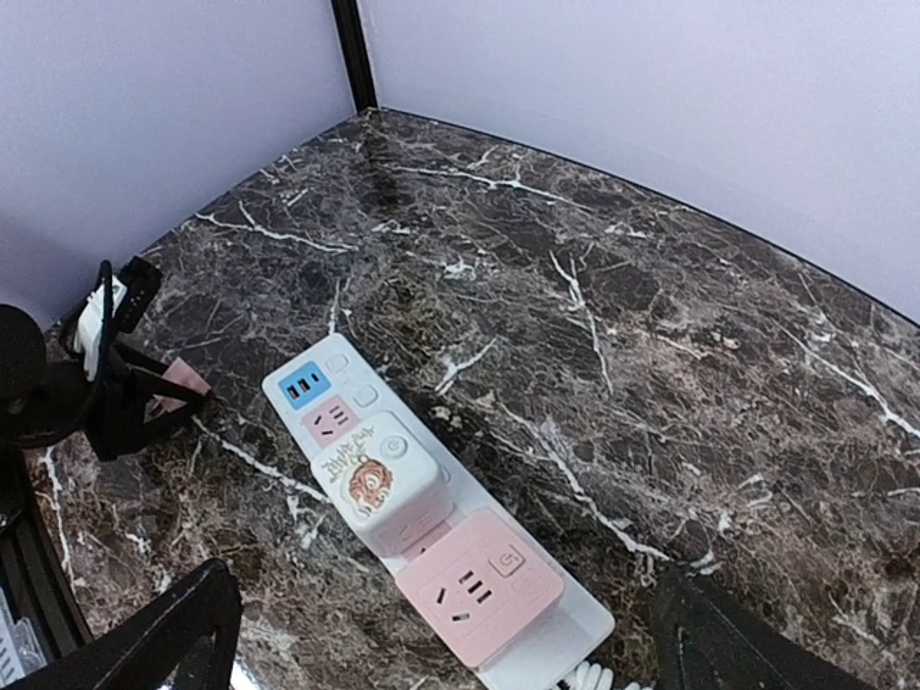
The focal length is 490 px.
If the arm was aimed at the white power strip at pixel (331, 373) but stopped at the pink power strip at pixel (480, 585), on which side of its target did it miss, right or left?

right

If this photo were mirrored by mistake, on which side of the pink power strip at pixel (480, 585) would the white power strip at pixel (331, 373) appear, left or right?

right

